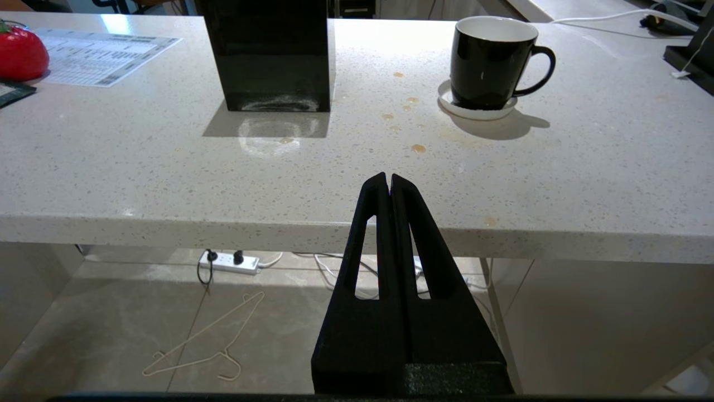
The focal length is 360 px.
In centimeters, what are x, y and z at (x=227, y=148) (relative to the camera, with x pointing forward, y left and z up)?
(40.7, 14.6, 6.7)

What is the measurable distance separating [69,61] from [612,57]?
0.92 metres

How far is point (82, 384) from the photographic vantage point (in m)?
1.05

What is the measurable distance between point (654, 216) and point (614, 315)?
0.39 metres

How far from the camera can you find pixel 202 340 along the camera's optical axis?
3.750ft

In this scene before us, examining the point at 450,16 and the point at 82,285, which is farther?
the point at 450,16

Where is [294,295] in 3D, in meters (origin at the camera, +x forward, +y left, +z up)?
(1.257, 0.219, -0.301)

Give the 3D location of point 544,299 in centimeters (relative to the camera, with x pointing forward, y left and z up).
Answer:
(86.1, -44.6, -21.6)

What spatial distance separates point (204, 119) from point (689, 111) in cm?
63.6

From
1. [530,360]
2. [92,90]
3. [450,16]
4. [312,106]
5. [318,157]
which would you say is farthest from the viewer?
[450,16]

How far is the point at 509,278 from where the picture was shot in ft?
3.47

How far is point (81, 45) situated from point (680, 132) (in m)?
0.94

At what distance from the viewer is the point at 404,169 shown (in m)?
0.38

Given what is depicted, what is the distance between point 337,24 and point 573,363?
2.802ft

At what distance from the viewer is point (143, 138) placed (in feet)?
1.38

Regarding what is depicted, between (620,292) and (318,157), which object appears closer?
(318,157)

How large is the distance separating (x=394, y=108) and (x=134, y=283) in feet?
4.07

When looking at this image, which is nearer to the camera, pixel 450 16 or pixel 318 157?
pixel 318 157

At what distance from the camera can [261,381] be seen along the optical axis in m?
1.05

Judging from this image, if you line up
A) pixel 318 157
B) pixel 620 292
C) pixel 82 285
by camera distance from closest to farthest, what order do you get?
1. pixel 318 157
2. pixel 620 292
3. pixel 82 285

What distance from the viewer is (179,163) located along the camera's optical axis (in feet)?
1.27

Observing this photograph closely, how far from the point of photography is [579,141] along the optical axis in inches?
16.63

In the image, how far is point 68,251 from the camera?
4.231 ft
